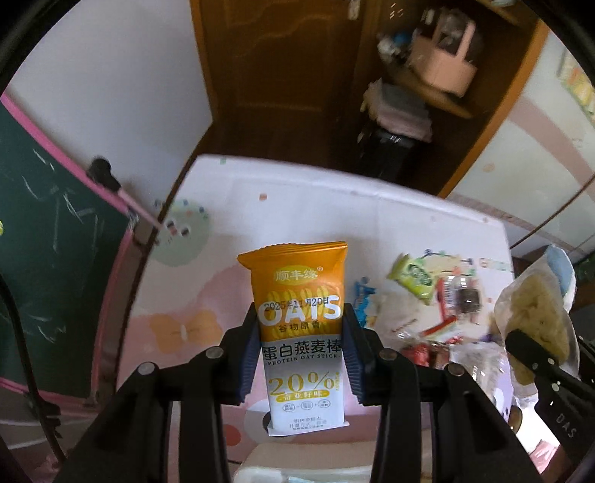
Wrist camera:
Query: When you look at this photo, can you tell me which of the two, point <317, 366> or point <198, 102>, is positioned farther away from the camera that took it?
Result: point <198, 102>
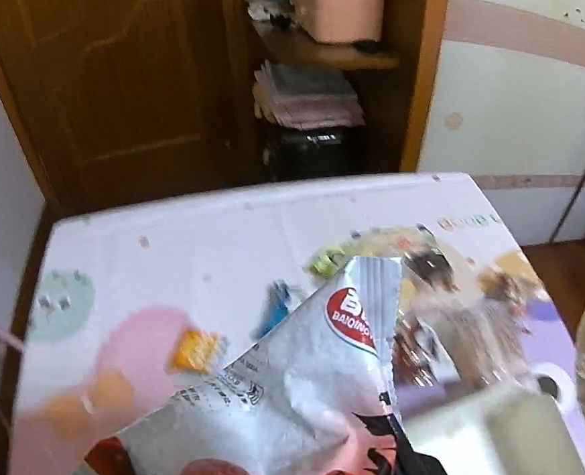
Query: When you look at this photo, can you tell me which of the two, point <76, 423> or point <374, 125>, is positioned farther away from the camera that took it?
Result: point <374, 125>
